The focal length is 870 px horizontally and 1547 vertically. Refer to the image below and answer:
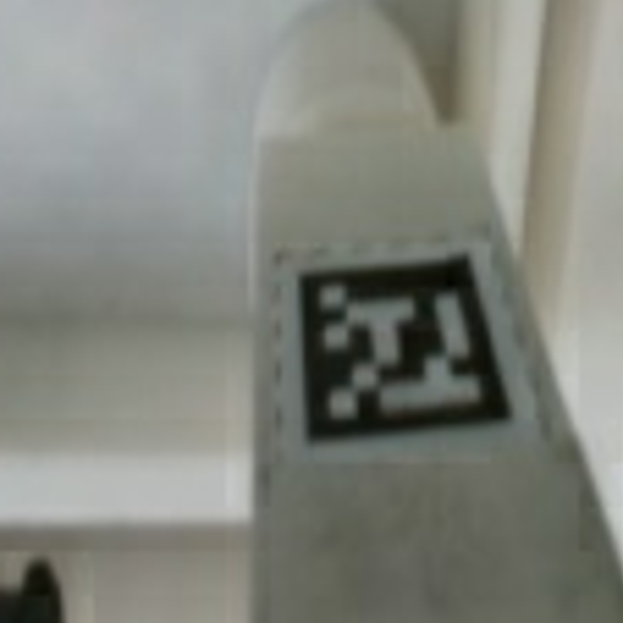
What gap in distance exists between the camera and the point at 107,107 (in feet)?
0.492

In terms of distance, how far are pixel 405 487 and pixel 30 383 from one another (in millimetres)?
86

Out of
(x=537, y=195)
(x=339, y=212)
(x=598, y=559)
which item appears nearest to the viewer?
(x=598, y=559)

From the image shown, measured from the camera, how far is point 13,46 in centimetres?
14.7

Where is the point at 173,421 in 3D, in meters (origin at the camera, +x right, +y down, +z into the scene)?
(-0.022, 0.010, 0.145)

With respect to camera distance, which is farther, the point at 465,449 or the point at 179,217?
the point at 179,217

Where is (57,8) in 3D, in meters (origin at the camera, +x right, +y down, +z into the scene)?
(-0.042, -0.028, 0.146)

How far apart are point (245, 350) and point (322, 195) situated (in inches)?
1.96

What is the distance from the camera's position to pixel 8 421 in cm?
14.1

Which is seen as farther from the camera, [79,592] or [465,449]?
[79,592]

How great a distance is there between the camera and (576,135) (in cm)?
13.4

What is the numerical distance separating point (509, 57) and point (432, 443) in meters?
0.062

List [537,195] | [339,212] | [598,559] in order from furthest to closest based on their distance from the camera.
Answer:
[537,195] > [339,212] > [598,559]

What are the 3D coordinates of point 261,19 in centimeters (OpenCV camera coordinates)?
(-0.9, -2.8, 14.8)

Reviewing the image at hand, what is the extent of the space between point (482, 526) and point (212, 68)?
87 mm

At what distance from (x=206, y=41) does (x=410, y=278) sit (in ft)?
0.206

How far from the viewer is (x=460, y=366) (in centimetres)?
8.9

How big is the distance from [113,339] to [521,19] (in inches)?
3.00

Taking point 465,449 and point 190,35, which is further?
point 190,35

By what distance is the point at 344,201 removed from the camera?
0.108 m

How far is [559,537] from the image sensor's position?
0.244ft

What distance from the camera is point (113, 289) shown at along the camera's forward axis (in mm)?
157

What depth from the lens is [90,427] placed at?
0.465 feet
